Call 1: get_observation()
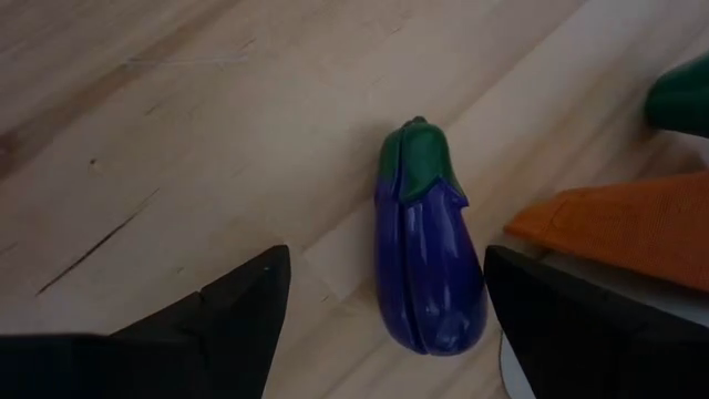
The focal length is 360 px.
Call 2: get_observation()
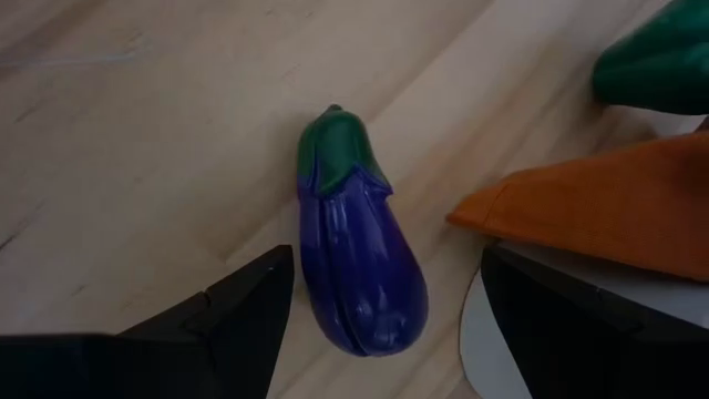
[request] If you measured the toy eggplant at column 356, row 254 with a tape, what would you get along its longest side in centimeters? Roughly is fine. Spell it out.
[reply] seven centimetres
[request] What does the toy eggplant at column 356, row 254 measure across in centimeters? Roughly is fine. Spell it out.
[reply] three centimetres
